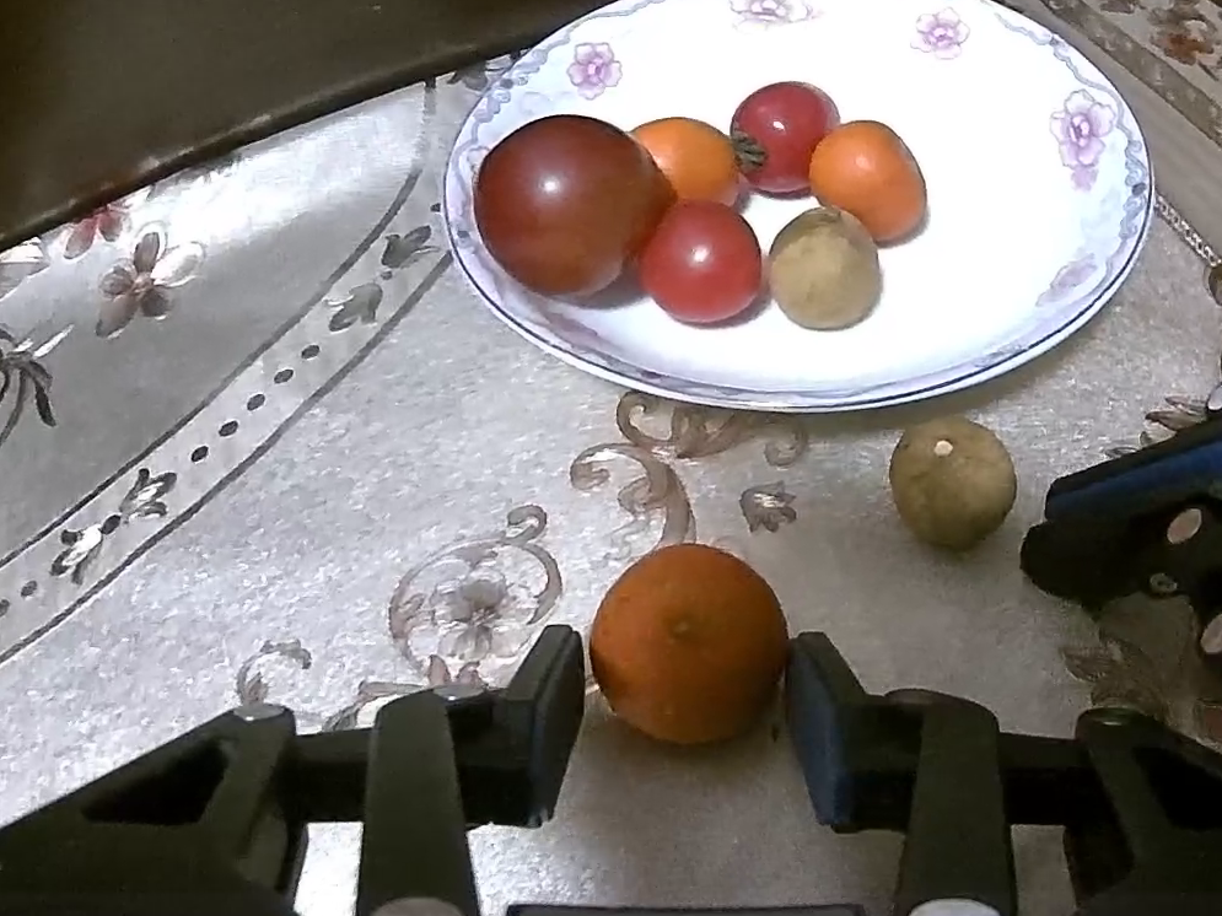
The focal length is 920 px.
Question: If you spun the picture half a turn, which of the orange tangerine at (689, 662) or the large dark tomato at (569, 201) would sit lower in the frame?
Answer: the large dark tomato

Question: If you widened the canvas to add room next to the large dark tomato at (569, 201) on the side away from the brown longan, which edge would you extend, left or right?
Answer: left

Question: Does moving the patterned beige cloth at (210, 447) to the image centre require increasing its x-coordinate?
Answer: yes

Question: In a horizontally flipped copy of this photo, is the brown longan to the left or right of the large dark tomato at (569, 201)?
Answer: left

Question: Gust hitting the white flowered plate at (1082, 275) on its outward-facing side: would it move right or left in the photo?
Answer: left

